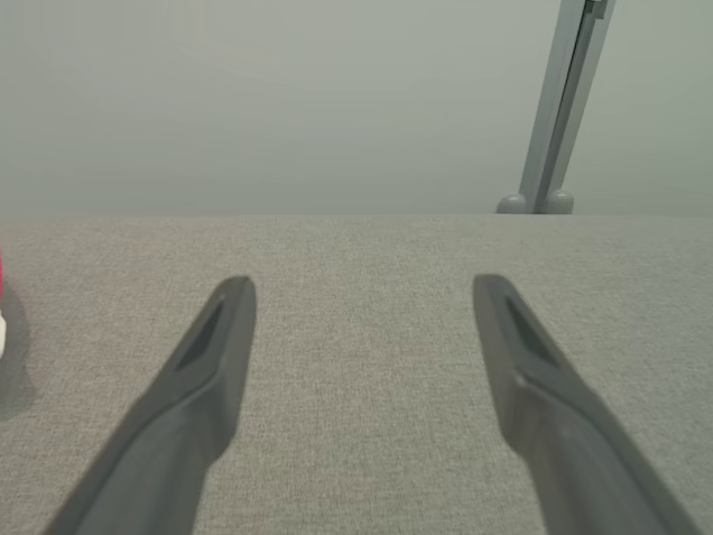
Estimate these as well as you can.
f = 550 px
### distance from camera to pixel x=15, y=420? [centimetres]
25.1

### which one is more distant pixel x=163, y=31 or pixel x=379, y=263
pixel x=163, y=31

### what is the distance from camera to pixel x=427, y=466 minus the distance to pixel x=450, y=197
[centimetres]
-51.3

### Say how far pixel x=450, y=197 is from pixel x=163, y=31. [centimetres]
40.5

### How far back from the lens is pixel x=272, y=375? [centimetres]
27.4

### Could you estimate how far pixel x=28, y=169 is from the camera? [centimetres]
68.6

